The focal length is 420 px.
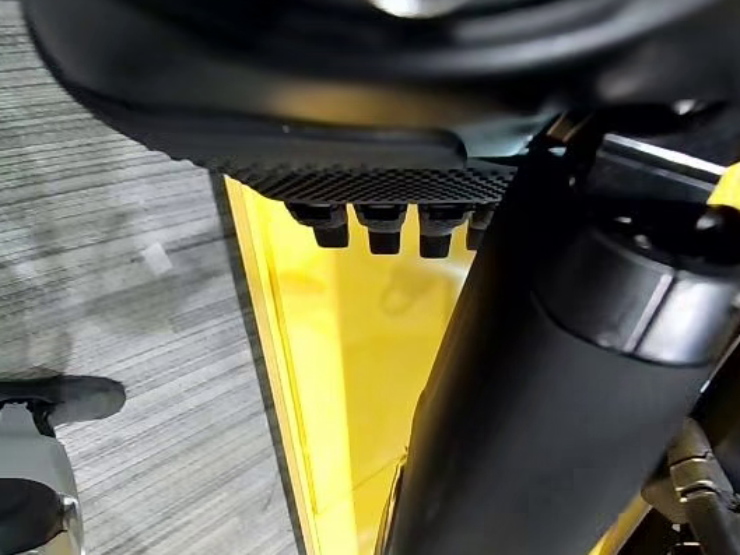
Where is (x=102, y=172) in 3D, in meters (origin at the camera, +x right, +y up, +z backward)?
(-0.299, 0.118, -0.515)

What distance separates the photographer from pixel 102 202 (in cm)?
52.5

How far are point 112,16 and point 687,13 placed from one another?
56mm

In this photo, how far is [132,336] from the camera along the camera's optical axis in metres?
0.594

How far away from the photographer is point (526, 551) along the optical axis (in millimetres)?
61

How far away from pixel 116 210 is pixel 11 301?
148 mm

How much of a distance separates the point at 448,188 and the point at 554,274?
0.146 ft

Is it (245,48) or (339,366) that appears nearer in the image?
(245,48)

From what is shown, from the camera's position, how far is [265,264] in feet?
1.523

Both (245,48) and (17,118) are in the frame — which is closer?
(245,48)

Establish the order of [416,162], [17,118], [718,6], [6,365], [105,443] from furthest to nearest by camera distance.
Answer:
[105,443]
[6,365]
[17,118]
[416,162]
[718,6]

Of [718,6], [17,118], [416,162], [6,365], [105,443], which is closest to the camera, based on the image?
[718,6]

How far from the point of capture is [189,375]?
2.150 feet

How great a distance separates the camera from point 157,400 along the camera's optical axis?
644 mm

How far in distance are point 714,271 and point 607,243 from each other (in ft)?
0.035

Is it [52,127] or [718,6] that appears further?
[52,127]

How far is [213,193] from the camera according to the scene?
0.581 m

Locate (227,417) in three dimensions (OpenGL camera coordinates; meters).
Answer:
(-0.230, -0.229, -0.718)

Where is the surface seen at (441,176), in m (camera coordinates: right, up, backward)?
(0.013, 0.019, -0.078)

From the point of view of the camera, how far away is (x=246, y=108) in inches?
2.09

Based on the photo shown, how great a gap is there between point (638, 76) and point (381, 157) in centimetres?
3.3

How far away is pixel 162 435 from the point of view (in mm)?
669

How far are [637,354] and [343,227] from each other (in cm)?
13.3
